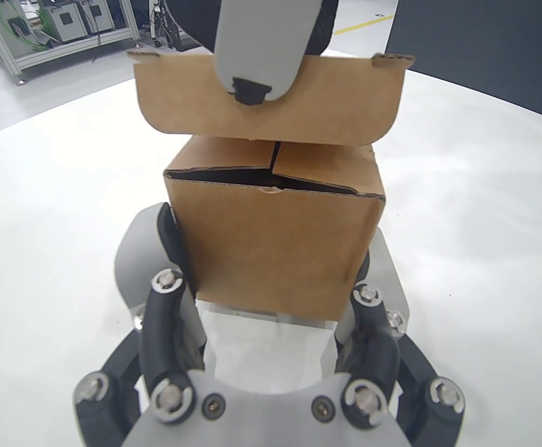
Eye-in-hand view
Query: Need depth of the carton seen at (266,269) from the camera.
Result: 4.4 inches
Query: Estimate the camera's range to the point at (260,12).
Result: 2.2 inches
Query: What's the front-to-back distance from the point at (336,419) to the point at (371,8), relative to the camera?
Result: 160.8 inches
